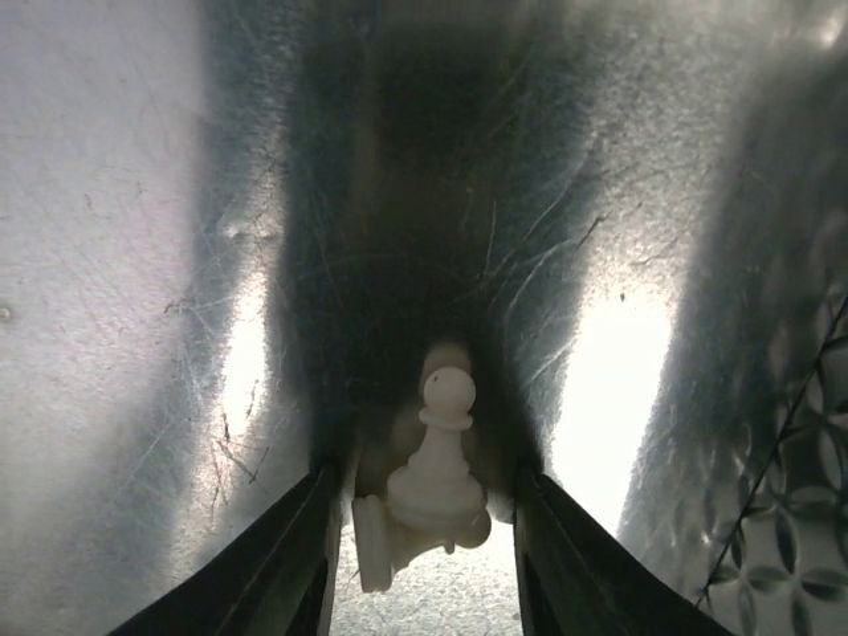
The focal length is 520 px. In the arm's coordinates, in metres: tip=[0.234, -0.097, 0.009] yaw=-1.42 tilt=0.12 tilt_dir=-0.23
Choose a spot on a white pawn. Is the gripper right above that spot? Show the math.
White pawn: pixel (444, 452)
Going straight down, the gripper lands at: (429, 501)
Error right in the picture ≈ 0.002 m
Error up in the picture ≈ 0.013 m
Picture right, in the arm's axes = (cos(yaw), sin(yaw)) = (cos(-1.42), sin(-1.42)) = (0.150, -0.989)
Picture up, in the arm's axes = (-sin(yaw), cos(yaw)) = (0.989, 0.150)
Move = error right · picture right + error up · picture up = 0.002 · (0.150, -0.989) + 0.013 · (0.989, 0.150) = (0.013, 0.000) m
Target = tip + move = (0.234, -0.097) + (0.013, 0.000) = (0.247, -0.097) m
Length of the move = √(0.013² + 0.000²) = 0.013 m
Lined up (within 0.02 m)? 0.013 < 0.02, so yes
